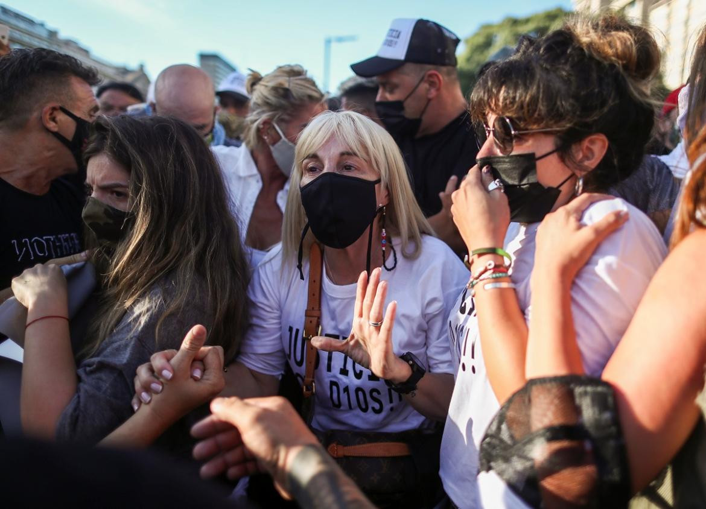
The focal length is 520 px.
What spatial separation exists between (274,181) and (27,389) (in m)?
2.53

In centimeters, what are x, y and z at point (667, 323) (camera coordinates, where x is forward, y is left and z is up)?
(107, -64, -14)

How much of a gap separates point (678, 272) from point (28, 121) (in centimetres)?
312

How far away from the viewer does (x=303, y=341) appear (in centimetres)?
227

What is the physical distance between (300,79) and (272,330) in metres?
2.37

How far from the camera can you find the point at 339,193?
2.23 metres

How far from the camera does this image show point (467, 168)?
3.51 meters

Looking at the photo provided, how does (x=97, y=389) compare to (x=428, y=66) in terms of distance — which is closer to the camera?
(x=97, y=389)

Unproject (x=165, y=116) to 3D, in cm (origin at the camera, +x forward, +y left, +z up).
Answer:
(235, 85, 62)

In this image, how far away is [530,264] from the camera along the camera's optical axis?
1.57m

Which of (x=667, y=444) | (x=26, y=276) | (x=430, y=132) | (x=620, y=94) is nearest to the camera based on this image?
(x=667, y=444)

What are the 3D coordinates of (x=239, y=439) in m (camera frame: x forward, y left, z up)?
(1.46, 0.32, -0.52)

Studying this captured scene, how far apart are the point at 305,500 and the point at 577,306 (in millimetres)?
781

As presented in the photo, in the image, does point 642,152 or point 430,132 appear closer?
point 642,152

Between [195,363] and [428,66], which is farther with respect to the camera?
[428,66]

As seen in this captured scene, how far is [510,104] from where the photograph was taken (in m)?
1.61

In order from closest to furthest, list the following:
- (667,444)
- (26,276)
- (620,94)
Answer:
(667,444)
(620,94)
(26,276)

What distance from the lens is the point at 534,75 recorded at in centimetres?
158

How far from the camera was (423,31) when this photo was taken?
407 centimetres

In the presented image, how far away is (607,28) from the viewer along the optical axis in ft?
5.29

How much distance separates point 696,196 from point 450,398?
1187 mm

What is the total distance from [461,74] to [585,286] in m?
33.4

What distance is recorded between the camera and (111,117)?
2.29 meters
